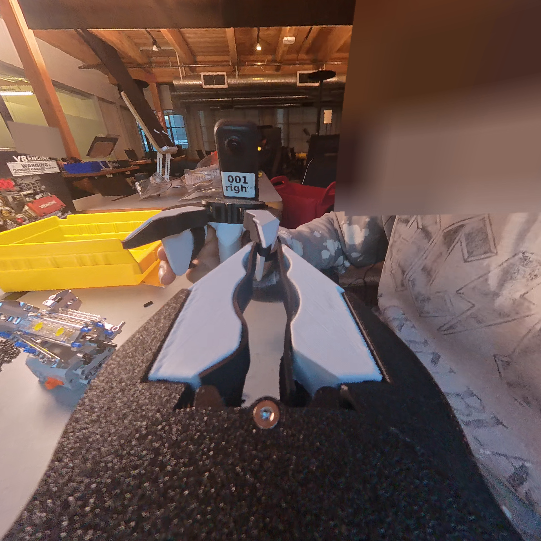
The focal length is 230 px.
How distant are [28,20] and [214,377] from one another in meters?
5.000

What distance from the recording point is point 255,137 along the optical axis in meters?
0.237

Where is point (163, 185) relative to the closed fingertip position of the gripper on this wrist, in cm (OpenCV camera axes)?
(-36.1, -27.0, 61.1)

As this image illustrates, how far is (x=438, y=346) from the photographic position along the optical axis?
0.205 meters

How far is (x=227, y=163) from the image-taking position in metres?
0.253

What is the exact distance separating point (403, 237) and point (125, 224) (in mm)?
620

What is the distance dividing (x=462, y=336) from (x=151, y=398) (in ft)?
0.737

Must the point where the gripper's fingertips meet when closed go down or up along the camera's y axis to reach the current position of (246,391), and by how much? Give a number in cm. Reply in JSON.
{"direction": "down", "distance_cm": 14.6}

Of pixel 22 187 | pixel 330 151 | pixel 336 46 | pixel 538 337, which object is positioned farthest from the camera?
pixel 336 46

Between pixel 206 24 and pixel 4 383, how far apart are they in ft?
13.710

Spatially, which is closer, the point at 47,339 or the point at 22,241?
the point at 47,339

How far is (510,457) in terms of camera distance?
151 mm

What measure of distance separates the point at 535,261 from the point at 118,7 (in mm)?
4564

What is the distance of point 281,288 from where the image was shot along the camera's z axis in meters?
0.394

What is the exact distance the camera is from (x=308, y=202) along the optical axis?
104.0 cm

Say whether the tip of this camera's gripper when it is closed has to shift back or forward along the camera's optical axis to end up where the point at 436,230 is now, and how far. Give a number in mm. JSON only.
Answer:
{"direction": "forward", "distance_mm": 60}

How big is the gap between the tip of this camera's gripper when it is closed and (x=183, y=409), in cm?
10.9

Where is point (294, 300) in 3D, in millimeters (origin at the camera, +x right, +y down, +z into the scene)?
(10, 13, 97)

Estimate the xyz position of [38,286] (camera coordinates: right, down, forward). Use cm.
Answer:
(-45.0, 3.0, 44.1)

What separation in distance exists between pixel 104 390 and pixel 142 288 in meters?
0.436

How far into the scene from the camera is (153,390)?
6.0cm

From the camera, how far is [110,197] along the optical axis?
868mm

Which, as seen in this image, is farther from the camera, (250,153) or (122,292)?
(122,292)

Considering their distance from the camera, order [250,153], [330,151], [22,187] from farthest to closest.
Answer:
[330,151]
[22,187]
[250,153]

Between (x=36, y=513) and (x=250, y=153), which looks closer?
(x=36, y=513)

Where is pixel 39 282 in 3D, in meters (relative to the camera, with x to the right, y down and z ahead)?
(-0.444, 0.022, 0.436)

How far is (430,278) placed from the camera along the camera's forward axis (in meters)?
0.214
